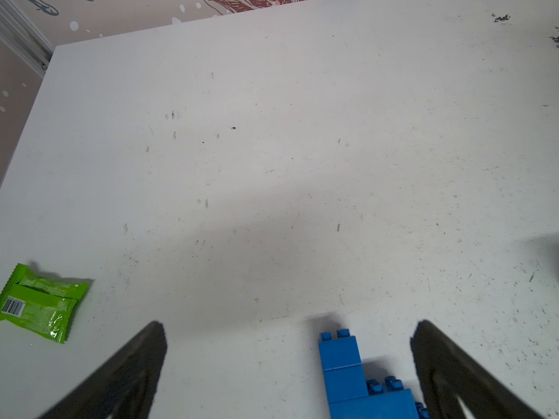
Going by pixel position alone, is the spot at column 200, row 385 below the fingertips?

Yes.

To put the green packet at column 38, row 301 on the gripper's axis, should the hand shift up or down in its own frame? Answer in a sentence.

In the gripper's own frame, the vertical direction toward the green packet at column 38, row 301 is down.

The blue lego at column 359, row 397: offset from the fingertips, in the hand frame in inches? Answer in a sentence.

In the tool frame, the blue lego at column 359, row 397 is offset from the fingertips by 2 inches right, 5 inches down and 2 inches forward.

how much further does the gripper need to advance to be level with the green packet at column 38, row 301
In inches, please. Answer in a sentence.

Along where the gripper points, the separation between its tips and the green packet at column 38, row 301 is 5 inches.

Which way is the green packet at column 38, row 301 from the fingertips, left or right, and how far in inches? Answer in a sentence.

The TCP must translate sideways to align with the green packet at column 38, row 301, by 10 inches left.

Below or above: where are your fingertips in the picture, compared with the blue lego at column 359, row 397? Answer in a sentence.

The fingertips appear above the blue lego at column 359, row 397 in the picture.

